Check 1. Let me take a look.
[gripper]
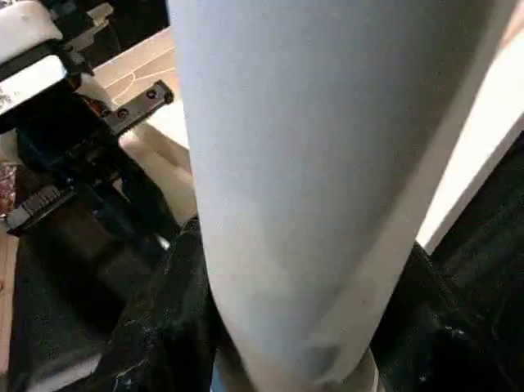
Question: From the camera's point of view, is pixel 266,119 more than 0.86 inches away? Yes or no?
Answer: yes

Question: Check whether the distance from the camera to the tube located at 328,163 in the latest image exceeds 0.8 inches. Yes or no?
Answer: yes

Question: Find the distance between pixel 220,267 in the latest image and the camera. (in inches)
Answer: 2.5

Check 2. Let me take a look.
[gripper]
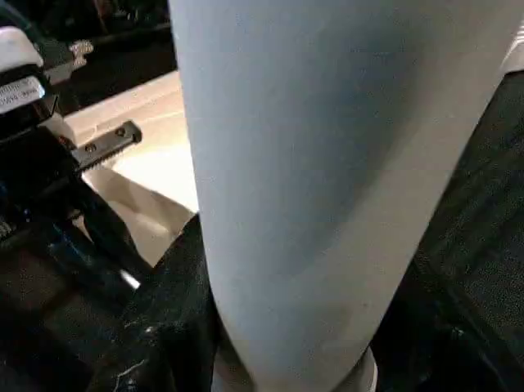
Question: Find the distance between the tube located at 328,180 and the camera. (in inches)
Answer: 1.9

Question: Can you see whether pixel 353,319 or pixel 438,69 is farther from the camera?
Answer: pixel 353,319

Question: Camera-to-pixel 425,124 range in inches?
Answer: 1.7

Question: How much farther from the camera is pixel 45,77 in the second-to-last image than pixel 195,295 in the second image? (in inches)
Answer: 2.9

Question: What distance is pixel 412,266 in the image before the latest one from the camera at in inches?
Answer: 2.9

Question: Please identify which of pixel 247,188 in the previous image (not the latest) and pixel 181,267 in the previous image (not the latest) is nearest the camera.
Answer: pixel 247,188 in the previous image (not the latest)

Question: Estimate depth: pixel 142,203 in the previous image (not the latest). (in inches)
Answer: 8.4

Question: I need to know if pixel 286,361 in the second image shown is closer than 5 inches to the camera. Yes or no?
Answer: yes

